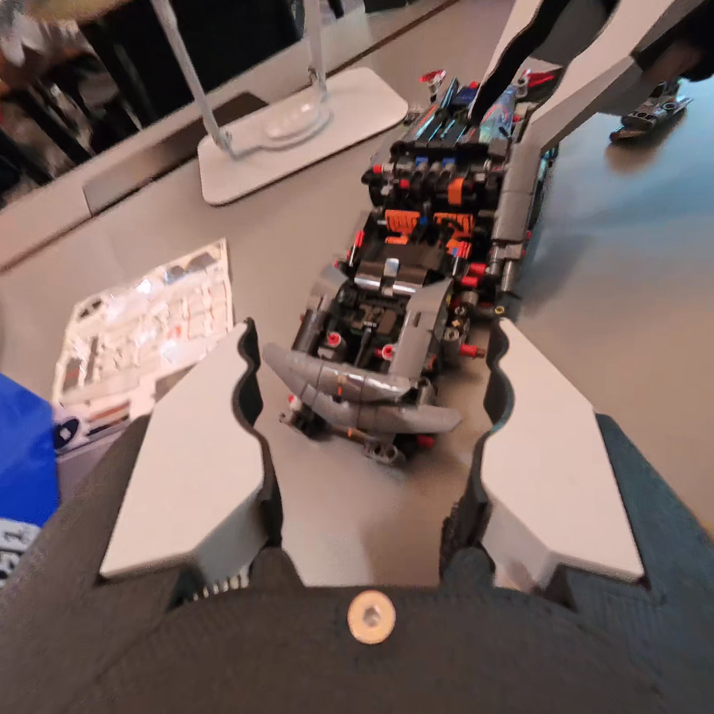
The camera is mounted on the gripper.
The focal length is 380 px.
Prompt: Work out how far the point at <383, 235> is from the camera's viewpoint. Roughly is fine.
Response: approximately 25 cm

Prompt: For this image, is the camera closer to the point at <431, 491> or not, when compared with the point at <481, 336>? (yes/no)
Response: yes

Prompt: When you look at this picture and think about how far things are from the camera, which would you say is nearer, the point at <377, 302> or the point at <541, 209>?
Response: the point at <377, 302>

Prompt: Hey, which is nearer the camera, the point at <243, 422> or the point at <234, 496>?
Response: the point at <234, 496>

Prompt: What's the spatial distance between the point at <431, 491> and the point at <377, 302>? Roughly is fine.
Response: approximately 10 cm

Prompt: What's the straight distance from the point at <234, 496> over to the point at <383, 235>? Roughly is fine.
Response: approximately 21 cm

